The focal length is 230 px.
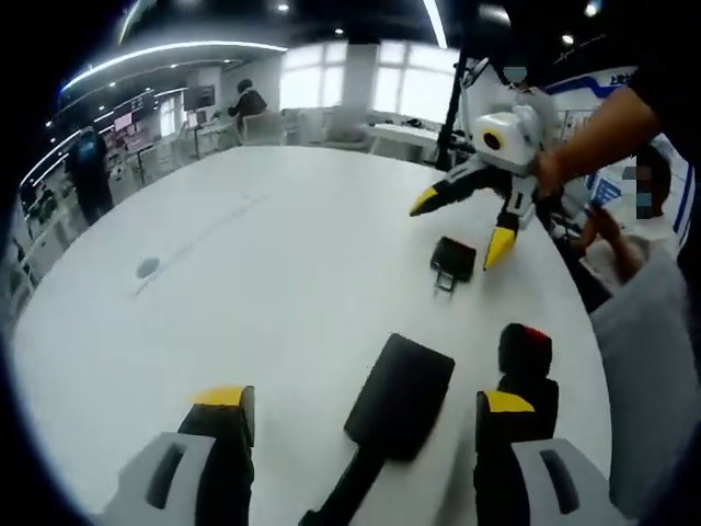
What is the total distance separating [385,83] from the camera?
309.0 cm

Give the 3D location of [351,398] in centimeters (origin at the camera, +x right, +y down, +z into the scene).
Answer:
(-0.6, 8.1, 14.8)

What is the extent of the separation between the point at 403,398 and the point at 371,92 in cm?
468.0

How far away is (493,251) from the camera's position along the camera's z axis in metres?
0.217

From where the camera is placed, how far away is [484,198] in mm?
531

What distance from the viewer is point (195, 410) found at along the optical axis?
6.7cm

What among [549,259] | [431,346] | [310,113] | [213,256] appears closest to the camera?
[431,346]

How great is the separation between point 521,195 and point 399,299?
191 millimetres

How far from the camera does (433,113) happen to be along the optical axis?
3205 millimetres

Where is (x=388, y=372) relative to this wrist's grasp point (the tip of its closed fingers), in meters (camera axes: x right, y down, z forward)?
(0.014, -0.003, 0.020)

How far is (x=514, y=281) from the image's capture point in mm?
271

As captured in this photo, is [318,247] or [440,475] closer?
[440,475]

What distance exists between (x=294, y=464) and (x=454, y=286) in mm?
228

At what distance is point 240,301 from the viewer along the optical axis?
0.651ft

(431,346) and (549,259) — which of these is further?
(549,259)

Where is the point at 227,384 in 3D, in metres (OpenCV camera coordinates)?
(-0.098, 0.075, 0.140)

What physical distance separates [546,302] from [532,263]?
0.333 feet

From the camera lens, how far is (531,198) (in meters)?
0.202

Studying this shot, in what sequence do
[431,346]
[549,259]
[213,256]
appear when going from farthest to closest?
[549,259] > [213,256] > [431,346]

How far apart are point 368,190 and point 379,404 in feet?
1.346

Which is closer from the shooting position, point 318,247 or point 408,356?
point 408,356

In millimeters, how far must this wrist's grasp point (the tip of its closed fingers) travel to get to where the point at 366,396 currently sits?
16

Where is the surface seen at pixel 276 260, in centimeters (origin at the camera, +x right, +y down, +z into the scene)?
(-9.4, -2.4, 24.8)

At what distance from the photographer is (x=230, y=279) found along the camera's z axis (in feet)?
0.714

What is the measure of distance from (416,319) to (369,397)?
98mm

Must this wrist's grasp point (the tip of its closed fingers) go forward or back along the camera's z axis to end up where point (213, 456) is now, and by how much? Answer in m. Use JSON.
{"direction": "back", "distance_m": 0.069}

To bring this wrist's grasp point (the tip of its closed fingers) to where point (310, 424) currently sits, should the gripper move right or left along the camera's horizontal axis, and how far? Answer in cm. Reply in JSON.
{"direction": "left", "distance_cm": 3.6}
